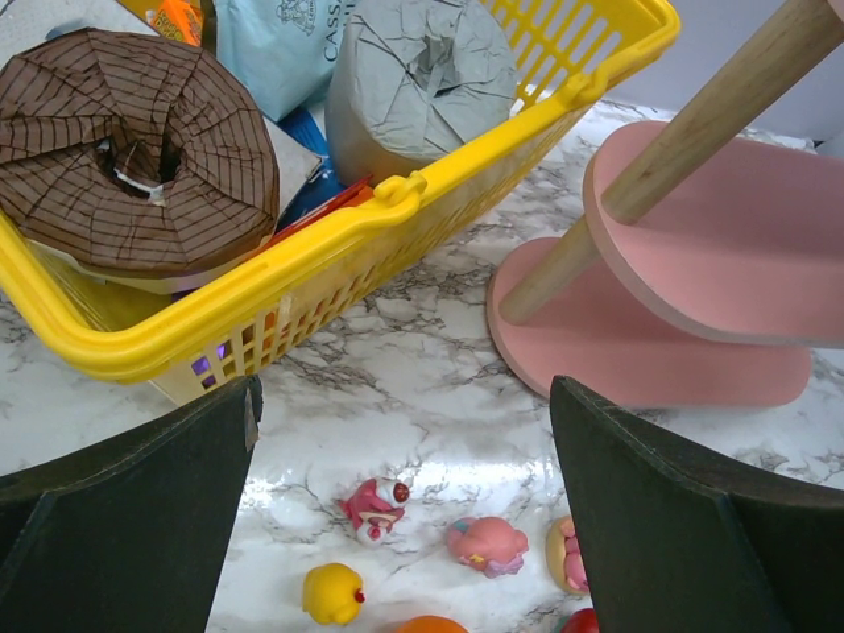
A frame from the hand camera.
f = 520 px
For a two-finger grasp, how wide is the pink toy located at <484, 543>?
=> 4.0 centimeters
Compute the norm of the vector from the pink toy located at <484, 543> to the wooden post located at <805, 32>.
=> 34.2 centimeters
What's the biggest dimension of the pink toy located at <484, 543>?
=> 5.9 centimeters
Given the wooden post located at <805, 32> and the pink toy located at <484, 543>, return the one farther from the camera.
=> the pink toy
